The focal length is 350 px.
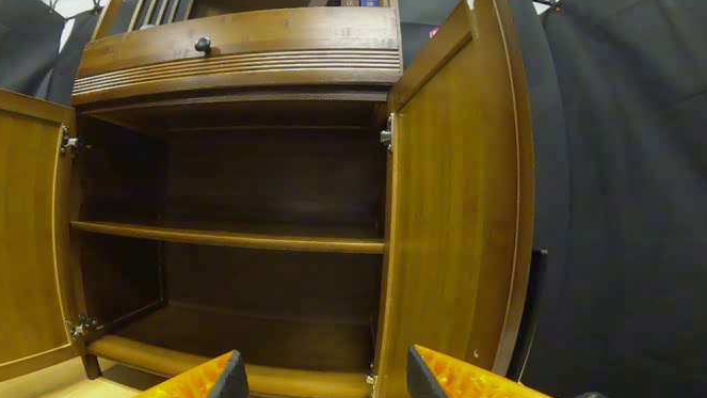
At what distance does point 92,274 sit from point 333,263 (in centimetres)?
54.9

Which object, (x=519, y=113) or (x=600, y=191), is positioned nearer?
(x=519, y=113)

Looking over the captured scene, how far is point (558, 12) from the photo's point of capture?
95.9 cm

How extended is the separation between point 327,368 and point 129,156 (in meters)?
0.651

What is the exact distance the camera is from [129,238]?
0.650 m

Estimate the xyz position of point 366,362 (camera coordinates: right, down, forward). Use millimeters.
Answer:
(31, 351, 580)

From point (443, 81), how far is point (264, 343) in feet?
2.111

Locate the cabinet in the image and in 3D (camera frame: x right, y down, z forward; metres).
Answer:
(242, 58), at (-0.164, -0.244, 0.458)

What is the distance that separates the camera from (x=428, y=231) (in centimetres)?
30.7

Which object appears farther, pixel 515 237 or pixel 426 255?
pixel 426 255

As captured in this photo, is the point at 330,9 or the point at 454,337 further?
the point at 330,9

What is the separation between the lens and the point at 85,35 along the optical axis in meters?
0.890

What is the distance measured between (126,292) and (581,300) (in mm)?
1267

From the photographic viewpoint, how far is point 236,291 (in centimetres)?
81.3

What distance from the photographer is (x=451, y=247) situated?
0.811 feet

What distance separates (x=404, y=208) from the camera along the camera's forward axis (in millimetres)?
399

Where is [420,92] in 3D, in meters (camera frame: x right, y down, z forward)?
(0.071, -0.124, 0.333)

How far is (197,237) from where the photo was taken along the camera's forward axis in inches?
17.95
